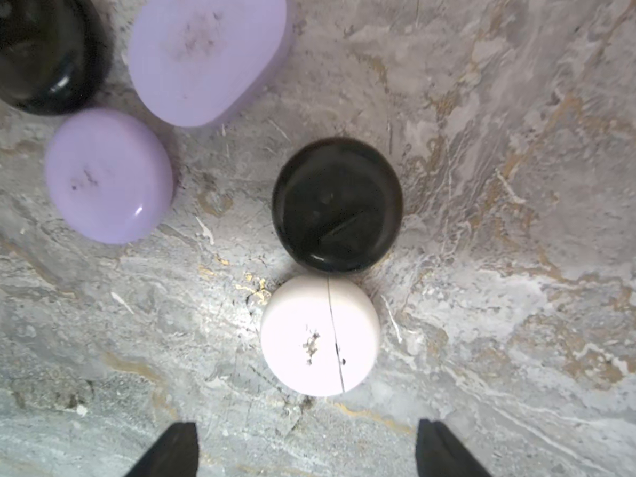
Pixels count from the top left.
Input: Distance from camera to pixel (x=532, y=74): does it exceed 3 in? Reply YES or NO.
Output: YES
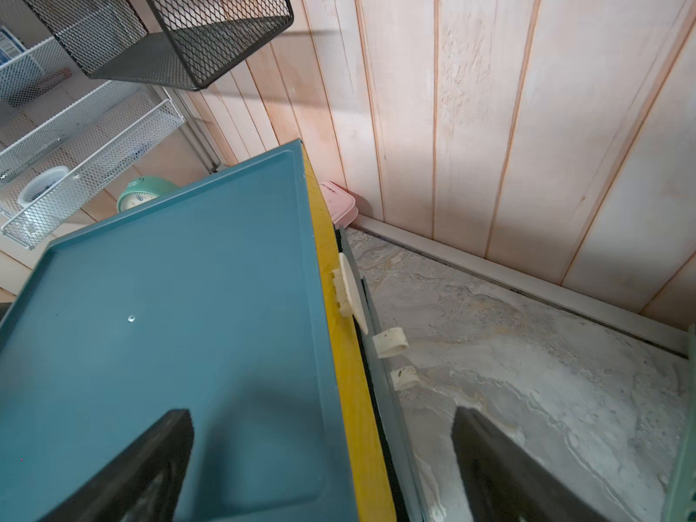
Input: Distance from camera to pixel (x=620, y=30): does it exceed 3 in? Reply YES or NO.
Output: YES
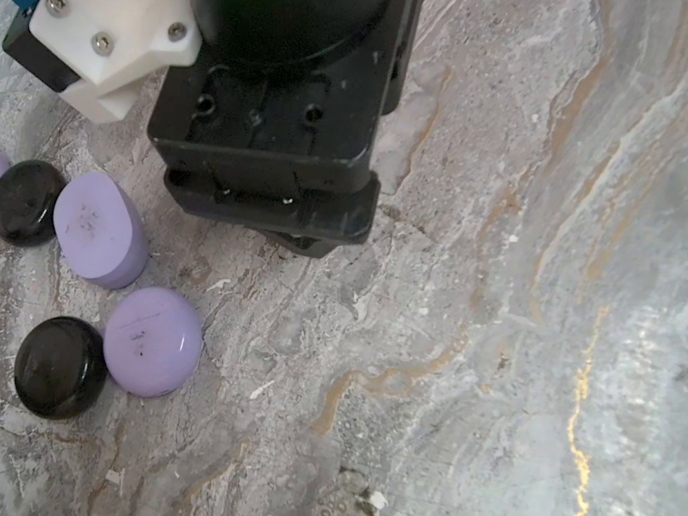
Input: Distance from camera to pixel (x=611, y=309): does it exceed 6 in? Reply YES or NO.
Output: YES
